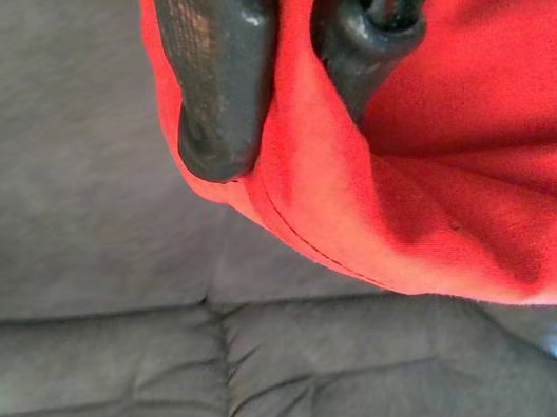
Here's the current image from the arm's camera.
The surface at 74,375 closer than the surface at 389,344?
yes

is the camera less than 10 inches away from the surface at 103,356
no

In terms of distance to the camera, which is greater: the surface at 55,0 or the surface at 222,243?
the surface at 222,243

Depth comparison between the surface at 123,157 and the surface at 138,340: which is farther?
the surface at 138,340

